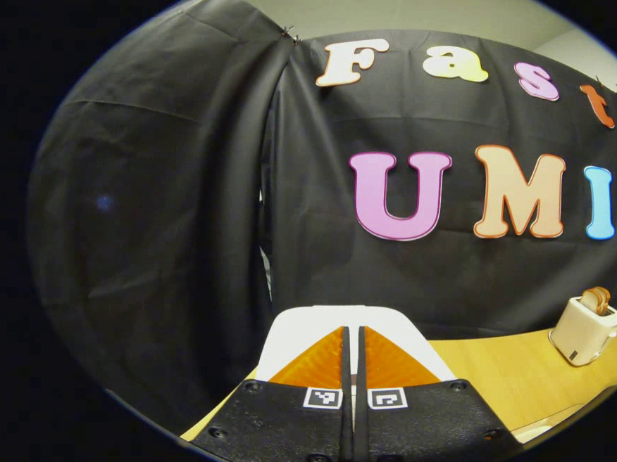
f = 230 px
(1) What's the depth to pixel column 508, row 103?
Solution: ~36.8 centimetres
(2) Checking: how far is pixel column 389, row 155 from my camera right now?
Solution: ~58.5 centimetres
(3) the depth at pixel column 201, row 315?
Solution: ~49.5 centimetres
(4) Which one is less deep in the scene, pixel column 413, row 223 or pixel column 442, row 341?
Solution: Pixel column 442, row 341
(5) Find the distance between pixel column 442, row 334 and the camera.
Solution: ~56.8 centimetres
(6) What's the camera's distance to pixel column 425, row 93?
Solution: ~50.6 centimetres
